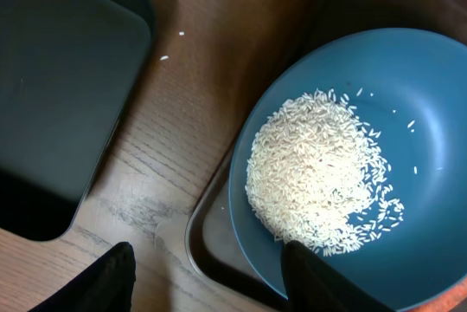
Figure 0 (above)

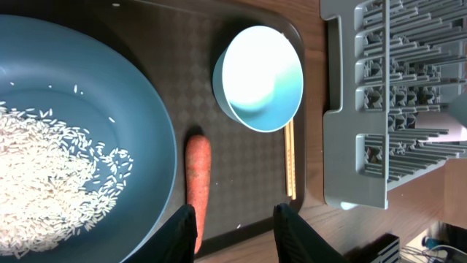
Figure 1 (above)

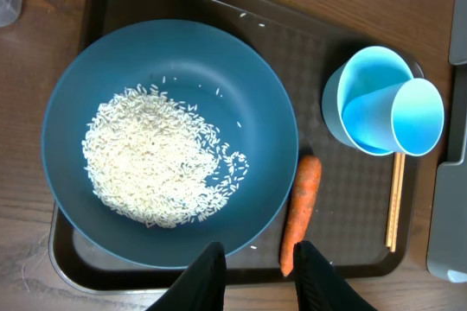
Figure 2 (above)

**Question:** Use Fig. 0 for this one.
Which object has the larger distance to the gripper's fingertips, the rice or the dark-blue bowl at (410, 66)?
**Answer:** the dark-blue bowl

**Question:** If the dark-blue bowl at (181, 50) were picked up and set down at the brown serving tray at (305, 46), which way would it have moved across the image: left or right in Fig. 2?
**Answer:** right

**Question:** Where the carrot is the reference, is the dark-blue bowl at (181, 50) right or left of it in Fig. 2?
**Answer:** left

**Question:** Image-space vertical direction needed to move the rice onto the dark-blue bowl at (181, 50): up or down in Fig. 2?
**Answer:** up

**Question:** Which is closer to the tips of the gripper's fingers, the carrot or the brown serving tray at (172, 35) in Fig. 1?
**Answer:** the carrot

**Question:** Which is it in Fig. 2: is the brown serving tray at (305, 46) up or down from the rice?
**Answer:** up

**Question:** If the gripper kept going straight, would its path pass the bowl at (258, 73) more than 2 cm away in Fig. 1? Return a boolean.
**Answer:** true

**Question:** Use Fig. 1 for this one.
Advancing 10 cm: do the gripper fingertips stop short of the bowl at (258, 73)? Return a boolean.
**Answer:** true

